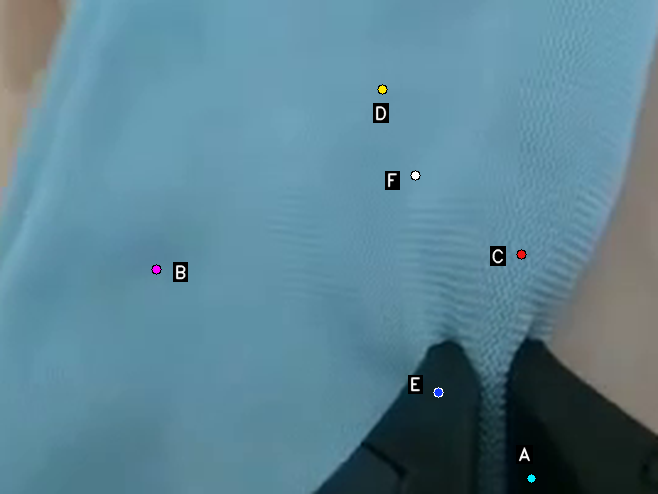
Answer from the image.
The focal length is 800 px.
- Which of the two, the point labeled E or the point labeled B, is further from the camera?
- The point labeled B.
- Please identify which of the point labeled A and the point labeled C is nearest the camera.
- The point labeled A.
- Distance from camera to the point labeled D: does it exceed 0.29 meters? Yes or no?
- No.
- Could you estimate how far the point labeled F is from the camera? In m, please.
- About 0.115 meters.
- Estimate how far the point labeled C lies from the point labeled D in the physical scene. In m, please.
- About 0.035 meters.
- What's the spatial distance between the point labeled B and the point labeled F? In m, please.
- About 0.044 meters.
